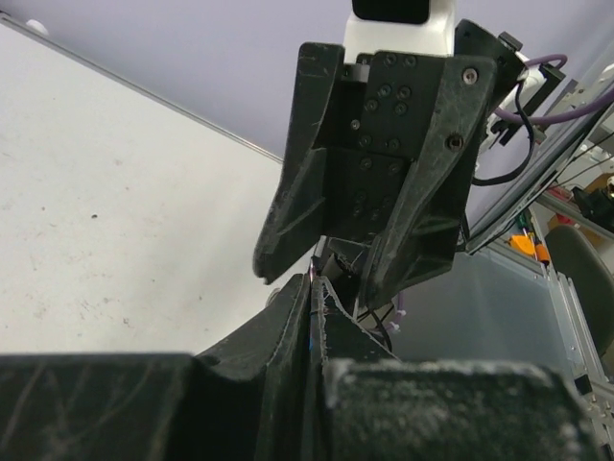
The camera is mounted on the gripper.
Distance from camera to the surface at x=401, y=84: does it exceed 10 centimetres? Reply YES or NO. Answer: YES
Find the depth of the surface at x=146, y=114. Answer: roughly 72 centimetres
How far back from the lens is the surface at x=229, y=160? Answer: roughly 72 centimetres
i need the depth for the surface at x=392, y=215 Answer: roughly 17 centimetres
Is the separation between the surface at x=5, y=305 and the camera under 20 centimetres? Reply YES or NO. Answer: NO
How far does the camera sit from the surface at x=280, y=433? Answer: roughly 7 centimetres
